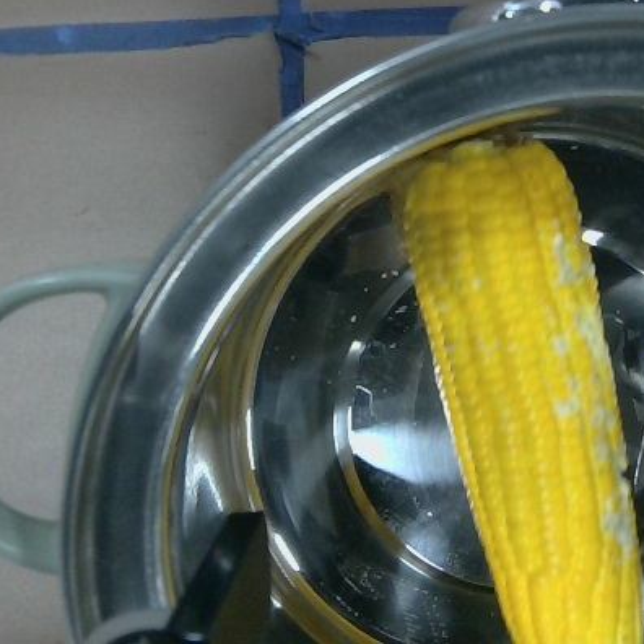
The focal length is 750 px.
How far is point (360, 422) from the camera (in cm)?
26.2
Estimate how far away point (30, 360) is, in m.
0.282
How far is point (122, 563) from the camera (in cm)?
16.5
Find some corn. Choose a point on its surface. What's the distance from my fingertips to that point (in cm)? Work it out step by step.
Where the fingertips would meet: pixel (492, 527), depth ≈ 16.0 cm
Corn: pixel (500, 257), depth ≈ 19.9 cm
Ahead = object depth - fingertip depth = 19.9 - 16.0 = 3.9 cm
Right of the fingertips ≈ 0.5 cm
Down from the fingertips ≈ -5.7 cm
Distance = √(ahead² + right² + down²) = √(3.9² + 0.5² + (-5.7)²) = 6.9 cm
